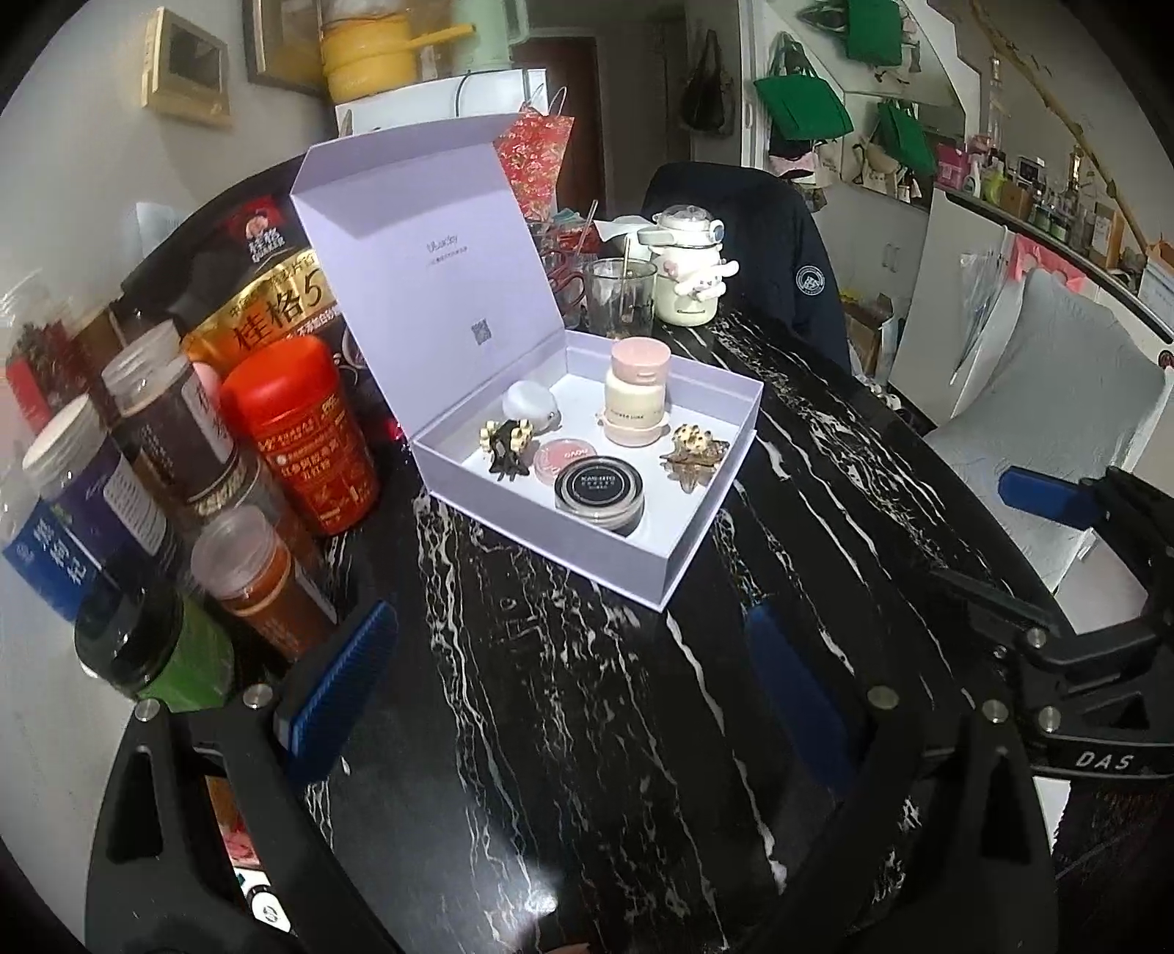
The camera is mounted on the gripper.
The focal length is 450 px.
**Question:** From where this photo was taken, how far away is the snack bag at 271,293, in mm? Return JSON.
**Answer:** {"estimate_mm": 296}

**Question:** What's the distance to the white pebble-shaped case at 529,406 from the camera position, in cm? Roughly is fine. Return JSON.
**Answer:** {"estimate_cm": 40}

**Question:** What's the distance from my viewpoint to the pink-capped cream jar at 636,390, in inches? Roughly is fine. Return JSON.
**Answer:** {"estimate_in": 15}

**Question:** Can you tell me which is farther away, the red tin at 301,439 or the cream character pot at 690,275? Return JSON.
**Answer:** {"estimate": "cream character pot"}

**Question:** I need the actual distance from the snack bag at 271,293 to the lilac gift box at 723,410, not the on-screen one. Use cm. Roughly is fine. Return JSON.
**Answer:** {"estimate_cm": 43}

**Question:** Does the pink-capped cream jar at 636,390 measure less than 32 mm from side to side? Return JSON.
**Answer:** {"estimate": false}

